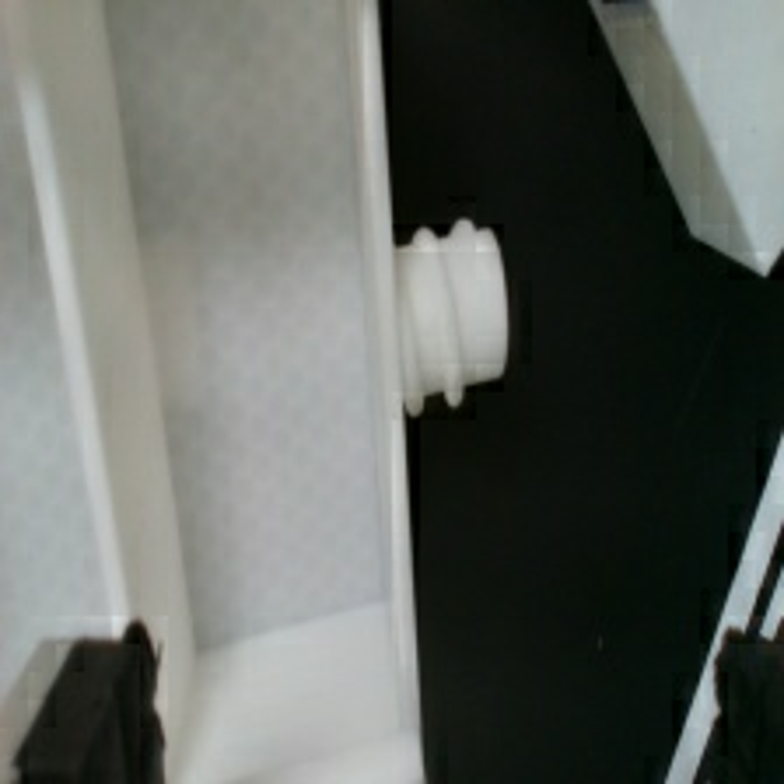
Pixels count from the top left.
(1) width of the short white peg (millimetres)? Tell me briefly.
Solution: In reality, the short white peg is 24 millimetres wide.
(2) Say the depth of the short white peg. Report lengths in millimetres. Tell me briefly.
Solution: Relative to the camera, the short white peg sits at a depth of 123 millimetres.
